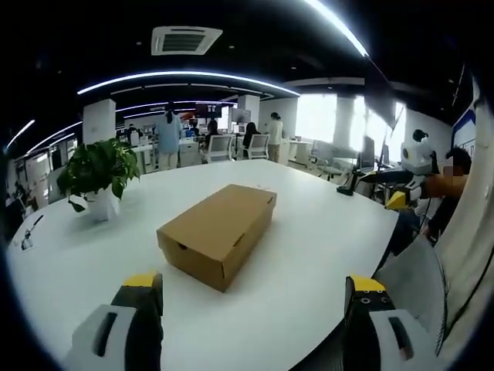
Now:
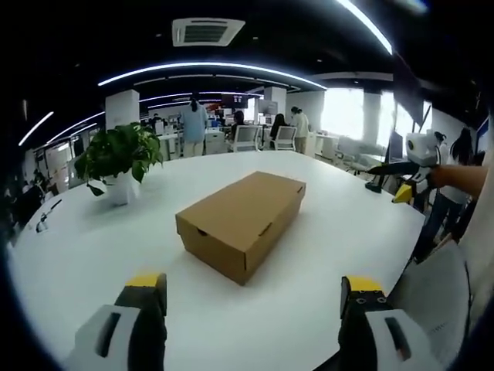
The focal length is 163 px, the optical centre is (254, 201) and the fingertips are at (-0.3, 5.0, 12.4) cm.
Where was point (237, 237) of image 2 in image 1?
[214, 248]
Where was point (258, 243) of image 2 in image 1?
[233, 252]
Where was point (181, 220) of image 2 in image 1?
[161, 235]
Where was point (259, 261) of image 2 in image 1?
[236, 269]
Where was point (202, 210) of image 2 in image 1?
[181, 225]
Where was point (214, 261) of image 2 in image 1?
[194, 272]
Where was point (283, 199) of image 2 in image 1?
[255, 210]
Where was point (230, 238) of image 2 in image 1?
[208, 249]
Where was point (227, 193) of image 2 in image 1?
[203, 207]
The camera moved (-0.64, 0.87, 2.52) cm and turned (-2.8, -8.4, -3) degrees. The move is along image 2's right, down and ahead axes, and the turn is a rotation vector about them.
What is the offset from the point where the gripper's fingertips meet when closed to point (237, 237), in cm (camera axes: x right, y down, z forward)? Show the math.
Match in image 1: (214, 248)
Lens distortion: small
Corrected for the turn = (214, 248) rotated by (2.8, 8.4, 3) degrees = (237, 237)
Disparity in x = 237 - 237 = 0 px, too small to triangulate
Estimated depth ≈ 23.0 cm
Right of the camera ≈ -2.5 cm
Down from the camera ≈ 5.2 cm
Offset = (right, down, depth) - fingertips = (-2.5, 5.2, 23.0) - (-0.3, 5.0, 12.4) = (-2.2, 0.2, 10.6) cm
Would the fingertips close on that exact spot? no
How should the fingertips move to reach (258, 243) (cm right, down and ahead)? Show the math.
Match in image 1: (233, 252)
Lens distortion: small
Corrected for the turn = (233, 252) rotated by (2.8, 8.4, 3) degrees = (255, 242)
Disparity in x = 255 - 258 = -3 px, too small to triangulate
Estimated depth ≈ 23.7 cm
Right of the camera = (x - centre x) · depth / focal length = (258 - 254) · 23.7 / 163 = 0.6 cm
Down from the camera = (y - centre y) · depth / focal length = (243 - 201) · 23.7 / 163 = 6.1 cm
Offset = (right, down, depth) - fingertips = (0.6, 6.1, 23.7) - (-0.3, 5.0, 12.4) = (0.9, 1.1, 11.3) cm
Would the fingertips close on that exact spot? no
